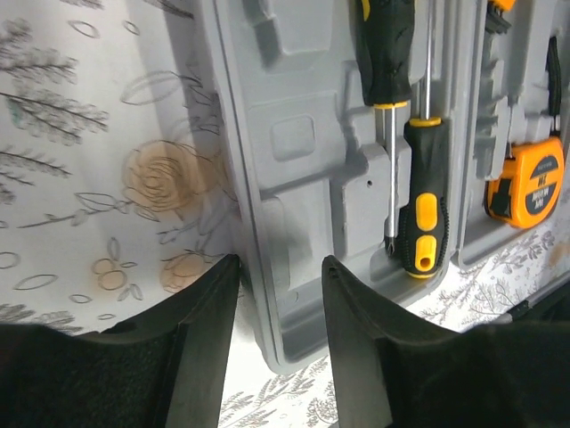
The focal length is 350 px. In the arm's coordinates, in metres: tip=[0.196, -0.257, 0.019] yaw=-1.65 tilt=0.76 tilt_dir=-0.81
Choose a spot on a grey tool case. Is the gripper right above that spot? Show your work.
Grey tool case: pixel (309, 165)
Spot straight below the gripper: (278, 261)
Offset right in the picture ≈ 0.018 m
Offset up in the picture ≈ 0.040 m
Picture right, in the arm's axes = (cos(yaw), sin(yaw)) = (cos(-1.65), sin(-1.65)) = (-0.079, -0.997)
Picture up, in the arm's axes = (-sin(yaw), cos(yaw)) = (0.997, -0.079)
Move = offset right × picture right + offset up × picture up = 0.018 × (-0.079, -0.997) + 0.040 × (0.997, -0.079) = (0.038, -0.021) m
Goal = tip + move = (0.196, -0.257) + (0.038, -0.021) = (0.234, -0.278) m
Distance to move = √(0.038² + (-0.021)²) = 0.043 m
Lined up (within 0.02 m)? 0.043 ≥ 0.02, so no
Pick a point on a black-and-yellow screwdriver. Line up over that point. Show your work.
Black-and-yellow screwdriver: pixel (424, 220)
Spot straight below the gripper: (278, 261)
Offset right in the picture ≈ 0.077 m
Offset up in the picture ≈ 0.009 m
Picture right, in the arm's axes = (cos(yaw), sin(yaw)) = (cos(-1.65), sin(-1.65)) = (-0.079, -0.997)
Picture up, in the arm's axes = (-sin(yaw), cos(yaw)) = (0.997, -0.079)
Move = offset right × picture right + offset up × picture up = 0.077 × (-0.079, -0.997) + 0.009 × (0.997, -0.079) = (0.003, -0.077) m
Goal = tip + move = (0.196, -0.257) + (0.003, -0.077) = (0.199, -0.334) m
Distance to move = √(0.003² + (-0.077)²) = 0.077 m
Lined up already (within 0.02 m)? 0.077 ≥ 0.02, so no
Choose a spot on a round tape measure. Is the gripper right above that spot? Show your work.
Round tape measure: pixel (521, 198)
Spot straight below the gripper: (278, 261)
Offset right in the picture ≈ 0.171 m
Offset up in the picture ≈ 0.007 m
Picture right, in the arm's axes = (cos(yaw), sin(yaw)) = (cos(-1.65), sin(-1.65)) = (-0.079, -0.997)
Picture up, in the arm's axes = (-sin(yaw), cos(yaw)) = (0.997, -0.079)
Move = offset right × picture right + offset up × picture up = 0.171 × (-0.079, -0.997) + 0.007 × (0.997, -0.079) = (-0.007, -0.171) m
Goal = tip + move = (0.196, -0.257) + (-0.007, -0.171) = (0.189, -0.428) m
Distance to move = √((-0.007)² + (-0.171)²) = 0.171 m
Lined up (within 0.02 m)? 0.171 ≥ 0.02, so no
